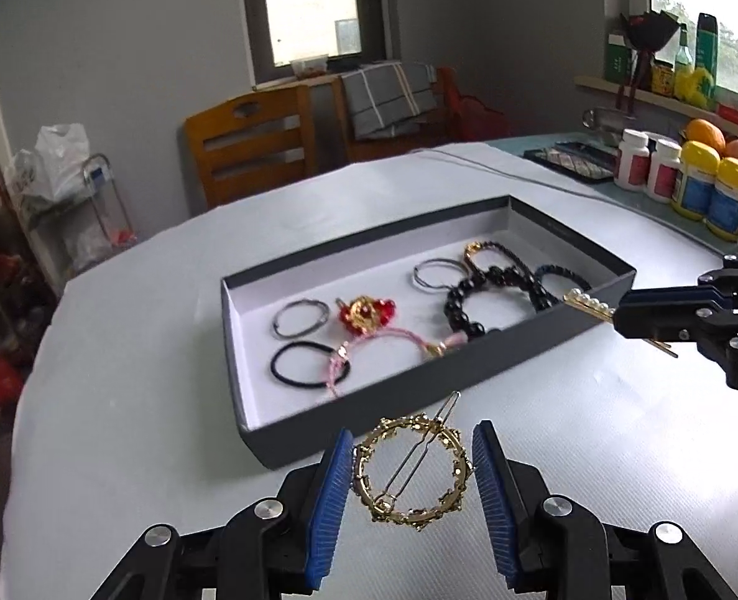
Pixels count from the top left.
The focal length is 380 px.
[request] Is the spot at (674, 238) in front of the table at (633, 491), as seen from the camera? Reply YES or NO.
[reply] NO.
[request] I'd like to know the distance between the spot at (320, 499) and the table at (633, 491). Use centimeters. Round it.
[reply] ~18 centimeters.
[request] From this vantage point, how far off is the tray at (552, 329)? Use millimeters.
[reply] ~232 millimeters.
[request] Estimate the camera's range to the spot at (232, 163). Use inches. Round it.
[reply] ~45 inches.
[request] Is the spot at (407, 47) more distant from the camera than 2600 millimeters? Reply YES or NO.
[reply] NO.
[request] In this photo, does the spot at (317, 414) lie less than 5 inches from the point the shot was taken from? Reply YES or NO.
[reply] NO.
